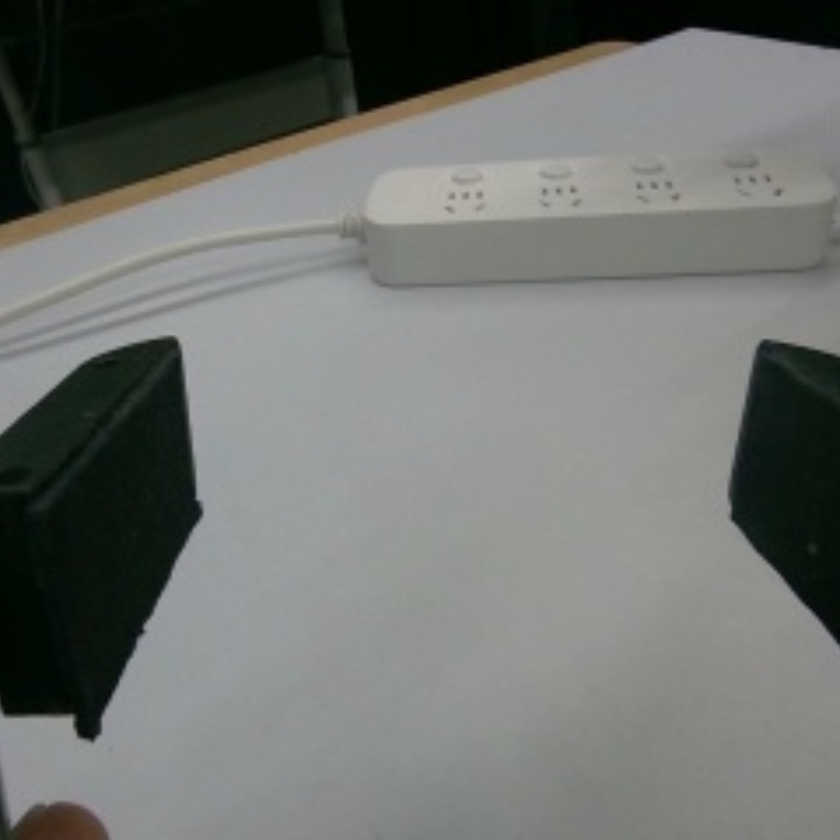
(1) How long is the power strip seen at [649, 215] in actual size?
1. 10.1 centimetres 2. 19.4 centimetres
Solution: 2.
